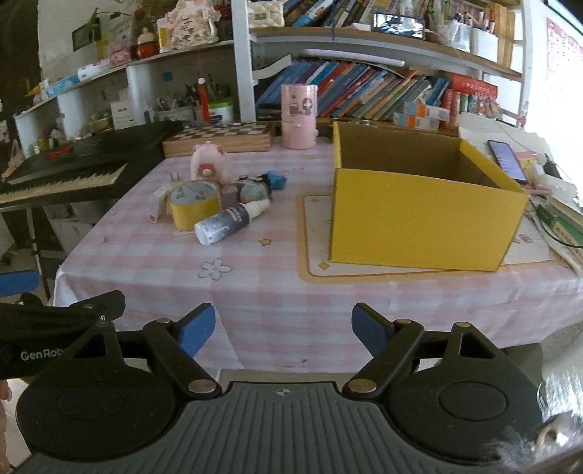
**Question:** Would you mind estimating how wide the bottle at 215,228 is? Tell me briefly.
**Answer:** 1.3 in

**Question:** how far between the box at 422,199 and the plush toy at 209,162
Tell me briefly.
**Answer:** About 12.1 in, straight-line.

